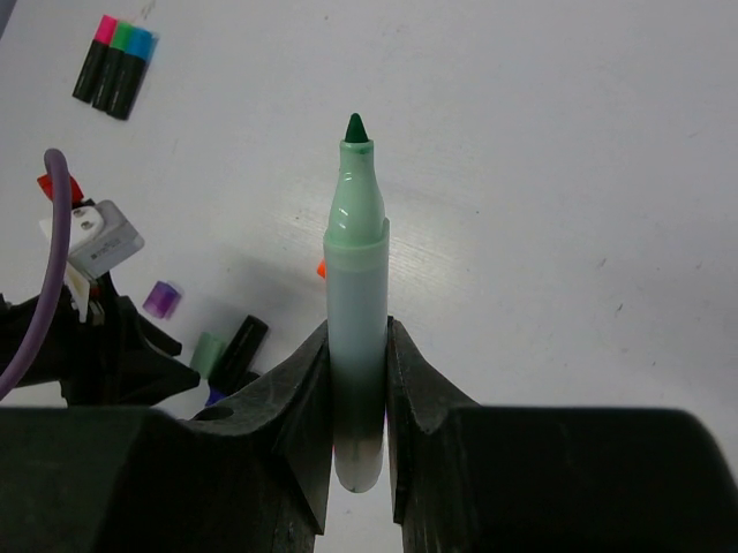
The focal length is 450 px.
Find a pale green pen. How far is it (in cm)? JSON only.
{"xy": [358, 235], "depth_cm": 9.5}
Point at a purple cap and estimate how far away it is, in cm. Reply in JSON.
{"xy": [163, 300], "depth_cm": 45.1}
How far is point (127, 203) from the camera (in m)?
0.50
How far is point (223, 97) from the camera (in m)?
0.48
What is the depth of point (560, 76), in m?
0.37
